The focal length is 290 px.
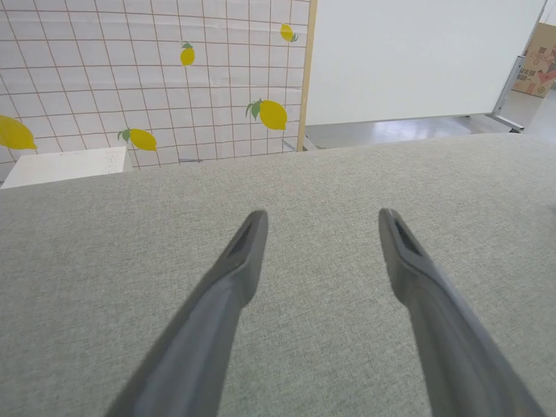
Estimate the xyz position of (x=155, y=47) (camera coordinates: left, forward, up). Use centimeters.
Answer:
(26.4, 62.7, 34.9)

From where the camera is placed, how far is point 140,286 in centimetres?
18.6

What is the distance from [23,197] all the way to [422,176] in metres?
0.38

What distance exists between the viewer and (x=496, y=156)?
360 millimetres

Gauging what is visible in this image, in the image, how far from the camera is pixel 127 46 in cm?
61.3

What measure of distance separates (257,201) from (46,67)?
0.63 meters

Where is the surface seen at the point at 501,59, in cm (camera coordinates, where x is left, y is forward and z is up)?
(-100.3, 113.3, 67.3)

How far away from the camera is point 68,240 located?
0.22m

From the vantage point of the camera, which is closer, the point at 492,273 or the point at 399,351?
the point at 399,351

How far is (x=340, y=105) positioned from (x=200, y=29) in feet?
1.89

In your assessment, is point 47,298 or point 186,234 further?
point 186,234

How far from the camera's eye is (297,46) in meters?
0.71

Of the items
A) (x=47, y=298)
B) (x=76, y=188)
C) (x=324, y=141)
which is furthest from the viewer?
(x=324, y=141)

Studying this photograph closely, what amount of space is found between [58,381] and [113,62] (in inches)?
26.22

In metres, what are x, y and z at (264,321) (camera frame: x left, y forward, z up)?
(0.007, 0.166, -0.064)

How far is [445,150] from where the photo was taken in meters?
0.37

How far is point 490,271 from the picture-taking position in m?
0.19

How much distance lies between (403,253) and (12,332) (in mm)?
203

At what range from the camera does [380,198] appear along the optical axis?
25.9cm

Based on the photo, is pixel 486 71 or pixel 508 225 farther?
pixel 486 71

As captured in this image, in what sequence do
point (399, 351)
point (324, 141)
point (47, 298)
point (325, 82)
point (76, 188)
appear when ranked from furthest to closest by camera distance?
1. point (324, 141)
2. point (325, 82)
3. point (76, 188)
4. point (47, 298)
5. point (399, 351)

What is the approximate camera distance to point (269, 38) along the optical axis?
0.68m

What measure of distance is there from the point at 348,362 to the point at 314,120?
3.268 feet
